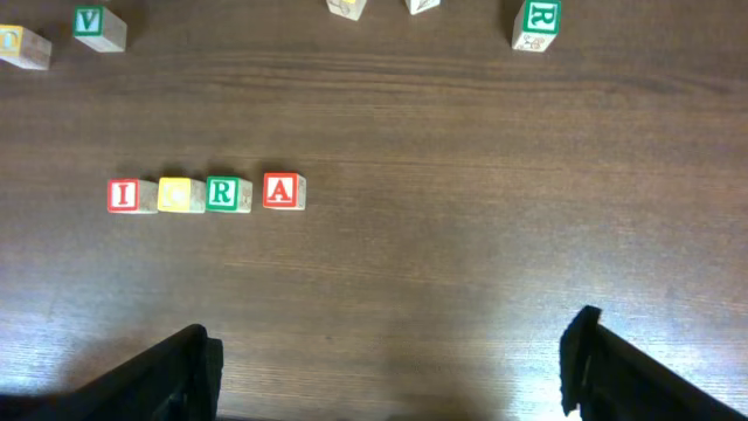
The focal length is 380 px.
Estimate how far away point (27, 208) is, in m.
0.385
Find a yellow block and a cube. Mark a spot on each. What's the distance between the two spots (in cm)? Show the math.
Yellow block: pixel (175, 187), depth ≈ 34.1 cm
Cube: pixel (229, 188), depth ≈ 33.6 cm
Offset in the image plane ≈ 5.1 cm
Depth offset = 34.1 - 33.6 = 0.5 cm
Distance = sqrt(offset in the image plane^2 + depth offset^2) = sqrt(5.1^2 + 0.5^2) = 5.1 cm
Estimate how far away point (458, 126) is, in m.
0.353
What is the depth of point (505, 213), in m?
0.343
